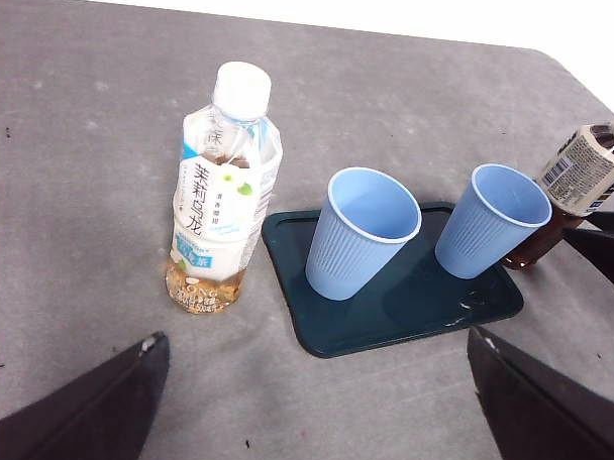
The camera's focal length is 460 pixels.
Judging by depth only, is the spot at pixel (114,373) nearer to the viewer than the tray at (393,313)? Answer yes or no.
Yes.
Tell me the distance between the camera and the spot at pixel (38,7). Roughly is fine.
595 millimetres.
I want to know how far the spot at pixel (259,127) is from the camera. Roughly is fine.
272 millimetres.
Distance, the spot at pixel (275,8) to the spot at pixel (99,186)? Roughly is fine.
466 millimetres.
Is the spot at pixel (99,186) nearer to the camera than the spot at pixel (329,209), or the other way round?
The spot at pixel (329,209).
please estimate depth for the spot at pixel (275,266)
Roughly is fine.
435 millimetres.
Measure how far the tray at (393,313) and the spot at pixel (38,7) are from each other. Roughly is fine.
581 millimetres.
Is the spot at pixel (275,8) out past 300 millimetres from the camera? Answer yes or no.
Yes.
